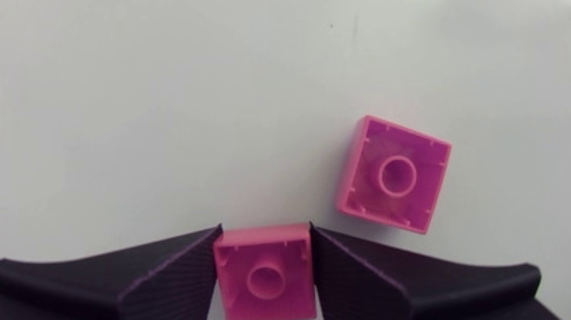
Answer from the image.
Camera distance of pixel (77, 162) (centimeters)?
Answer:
12.2 centimeters or so.
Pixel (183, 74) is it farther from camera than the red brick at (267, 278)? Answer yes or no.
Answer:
yes
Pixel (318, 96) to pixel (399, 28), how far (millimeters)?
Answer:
About 46 millimeters apart.
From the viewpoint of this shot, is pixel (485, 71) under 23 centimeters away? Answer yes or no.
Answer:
yes
